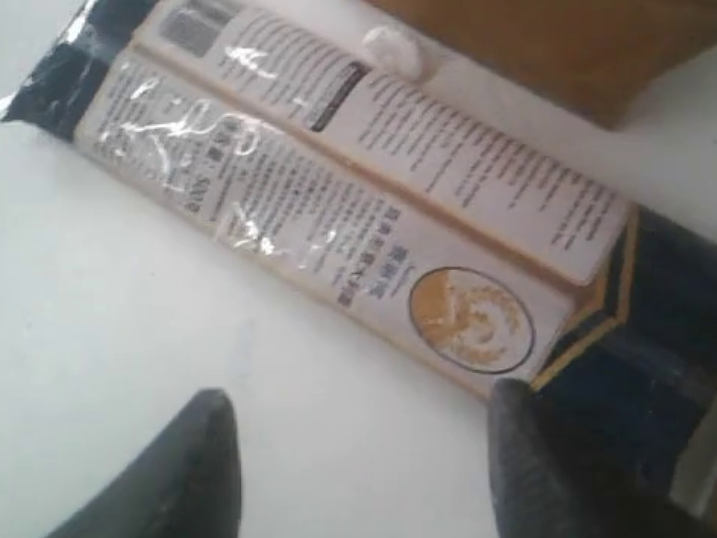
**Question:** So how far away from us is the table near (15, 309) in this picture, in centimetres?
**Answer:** 30.0 centimetres.

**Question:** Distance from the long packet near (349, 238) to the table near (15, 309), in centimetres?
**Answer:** 13.9 centimetres.

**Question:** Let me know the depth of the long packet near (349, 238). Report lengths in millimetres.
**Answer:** 275 millimetres.

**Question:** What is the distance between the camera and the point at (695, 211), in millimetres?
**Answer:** 288 millimetres.

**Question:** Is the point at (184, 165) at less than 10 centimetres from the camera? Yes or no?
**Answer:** No.

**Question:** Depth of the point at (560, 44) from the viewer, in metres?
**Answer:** 0.265 metres.

